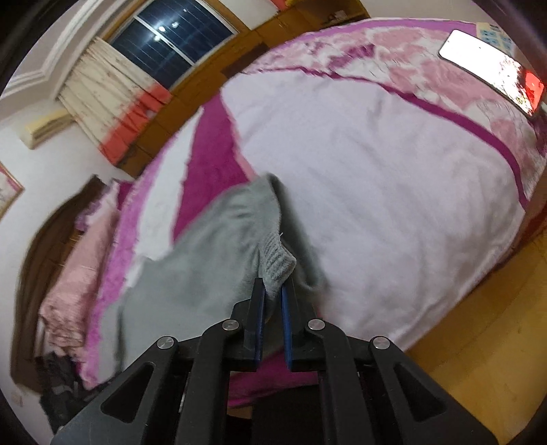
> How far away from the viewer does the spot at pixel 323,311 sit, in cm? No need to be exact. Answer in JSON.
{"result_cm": 14}
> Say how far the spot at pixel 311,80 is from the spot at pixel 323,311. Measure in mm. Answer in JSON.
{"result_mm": 372}
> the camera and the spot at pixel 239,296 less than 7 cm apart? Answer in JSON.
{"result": false}
